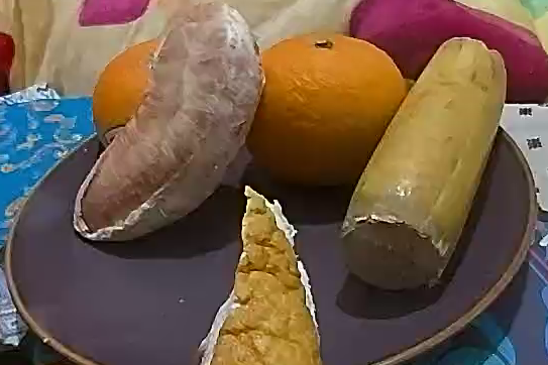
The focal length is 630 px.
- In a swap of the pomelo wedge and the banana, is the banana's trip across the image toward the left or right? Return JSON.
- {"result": "left"}
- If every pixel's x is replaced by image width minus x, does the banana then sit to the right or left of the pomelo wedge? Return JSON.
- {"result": "left"}
